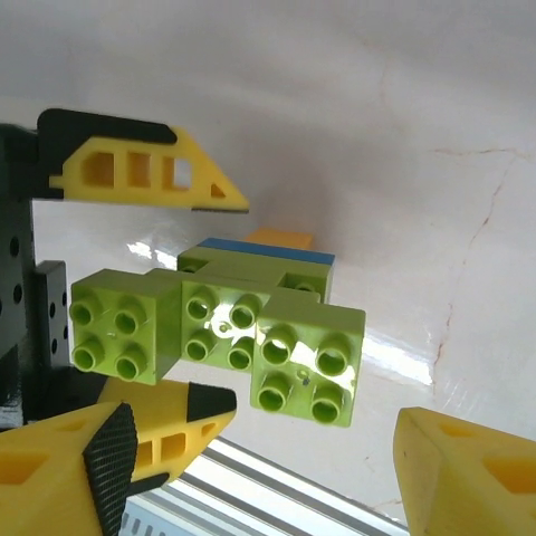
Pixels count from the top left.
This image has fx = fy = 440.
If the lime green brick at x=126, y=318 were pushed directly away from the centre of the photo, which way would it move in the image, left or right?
left
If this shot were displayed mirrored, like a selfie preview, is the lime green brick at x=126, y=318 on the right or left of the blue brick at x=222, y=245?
right
